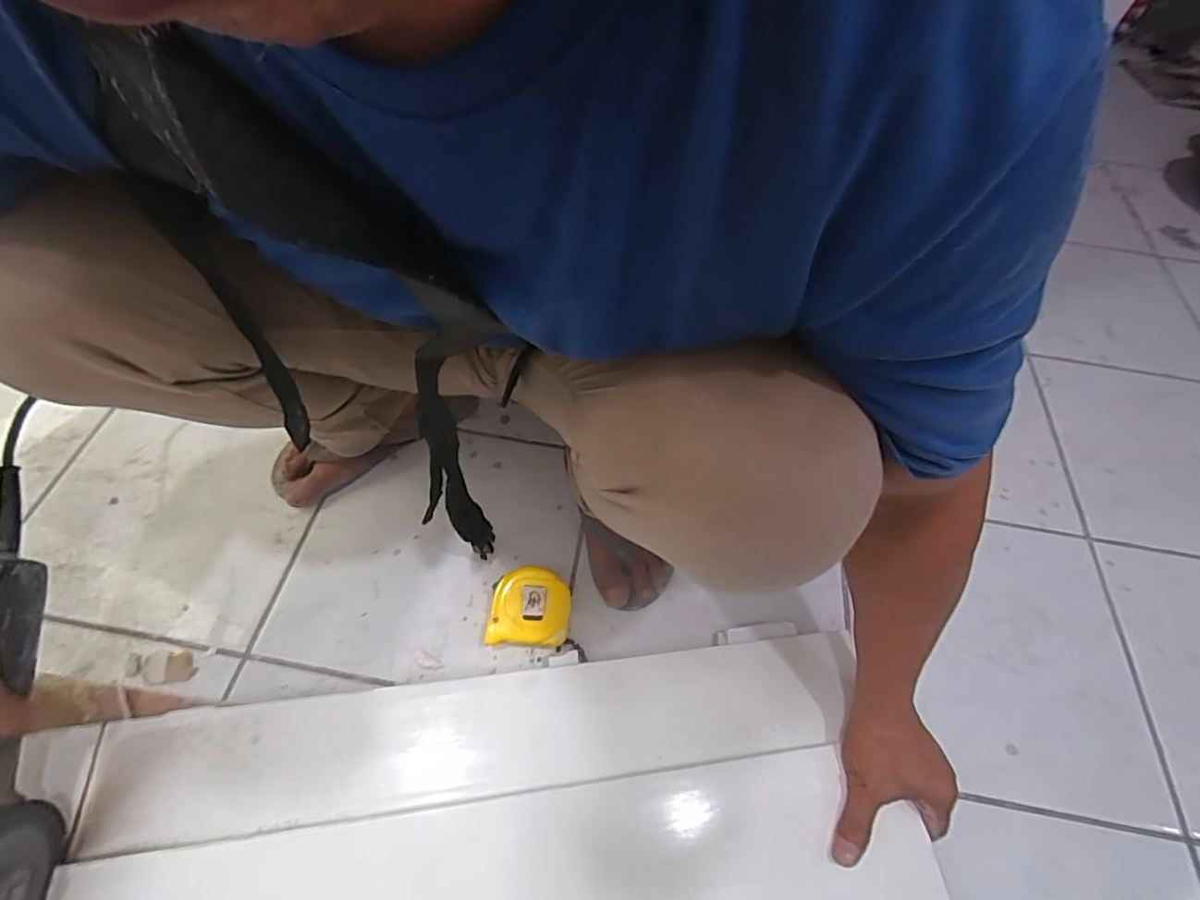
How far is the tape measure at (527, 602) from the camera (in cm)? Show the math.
Edges: (490, 607), (571, 607)
Real span ≈ 8.3 cm
Span in pixels = 571 - 490 = 81 px
Focal length ≈ 540 px
Distance from the camera = focal length · real span / span in pixels = 540 · 8.3 / 81 = 55.3 cm
